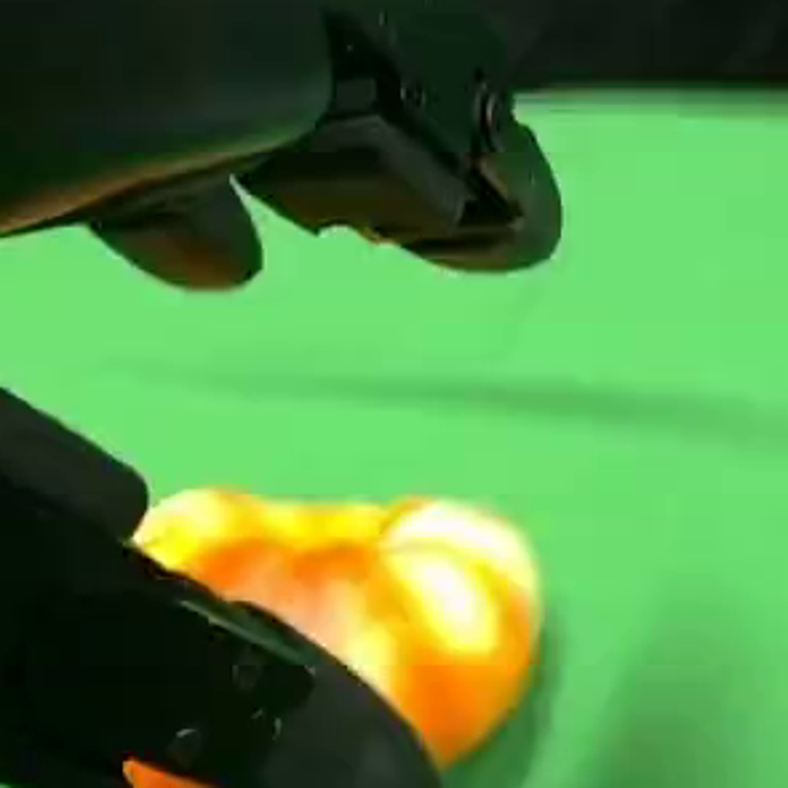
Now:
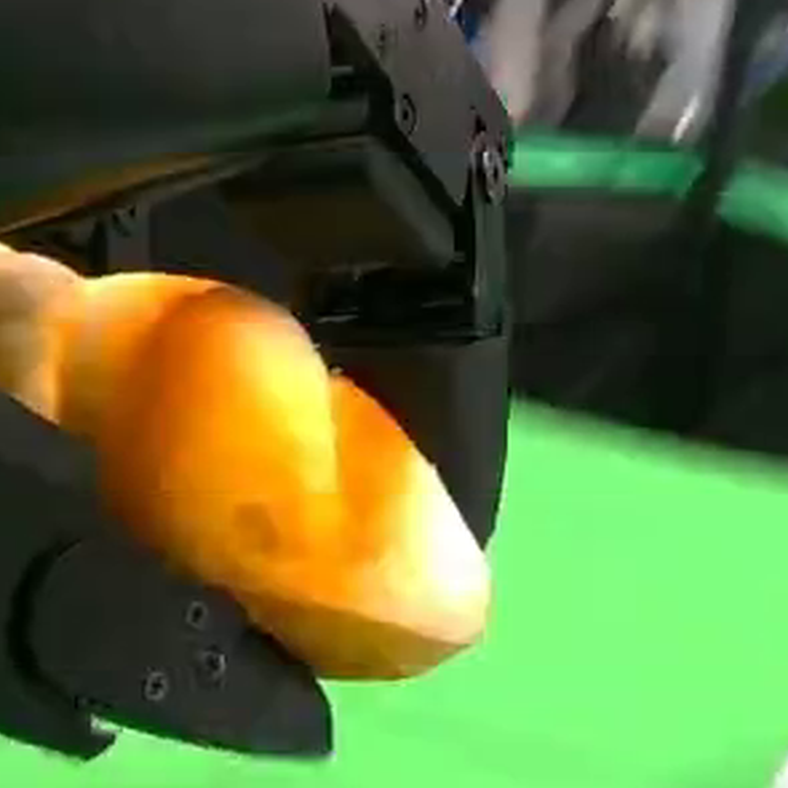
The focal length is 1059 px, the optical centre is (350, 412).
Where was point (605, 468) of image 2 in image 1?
out of view
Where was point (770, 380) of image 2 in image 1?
out of view
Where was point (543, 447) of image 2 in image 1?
[739, 134]
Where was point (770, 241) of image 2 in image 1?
out of view
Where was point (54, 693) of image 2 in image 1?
on the gripper
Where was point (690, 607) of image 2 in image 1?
out of view
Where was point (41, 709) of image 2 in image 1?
on the gripper
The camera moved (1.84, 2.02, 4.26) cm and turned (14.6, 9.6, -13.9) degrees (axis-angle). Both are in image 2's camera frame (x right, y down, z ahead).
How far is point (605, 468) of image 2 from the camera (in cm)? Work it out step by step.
Same point in image 1: out of view, so can't triangulate
Estimated depth ≈ 46.1 cm
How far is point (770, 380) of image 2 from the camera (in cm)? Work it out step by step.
Same point in image 1: out of view, so can't triangulate
Estimated depth ≈ 75.2 cm
